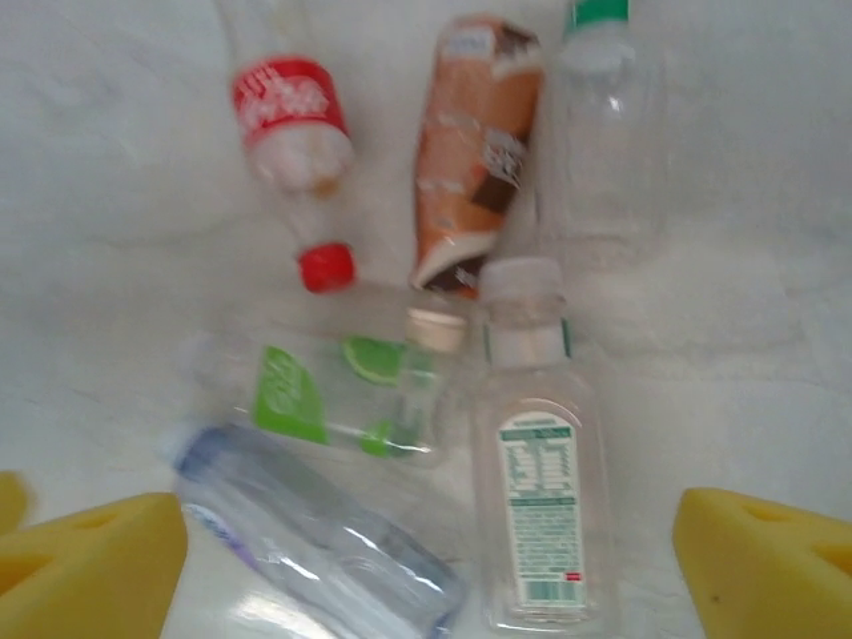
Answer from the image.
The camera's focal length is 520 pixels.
Check the length of the white-and-green label at pixel (537,442). Round it.
8 cm
Along the viewing direction, how far away is the white-and-green label at pixel (537,442)? Round it.
22 cm
I'd like to know the width of the white-and-green label at pixel (537,442). Round it.
3 cm
What's the distance to the bottle at pixel (539,475) from the camera position? Round it.
21 cm
